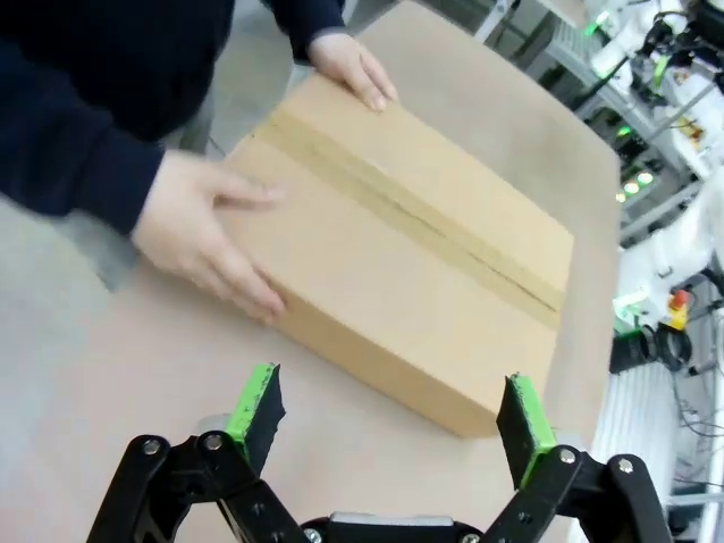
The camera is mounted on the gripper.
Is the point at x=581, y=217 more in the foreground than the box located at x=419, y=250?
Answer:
no
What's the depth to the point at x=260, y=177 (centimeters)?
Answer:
33.3 centimeters or so.
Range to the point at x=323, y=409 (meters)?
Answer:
It's 0.377 meters away.
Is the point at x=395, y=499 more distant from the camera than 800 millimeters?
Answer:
no
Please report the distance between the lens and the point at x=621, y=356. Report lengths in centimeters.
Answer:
Roughly 68.5 centimeters from the viewpoint.
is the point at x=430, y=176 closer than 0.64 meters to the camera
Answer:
yes
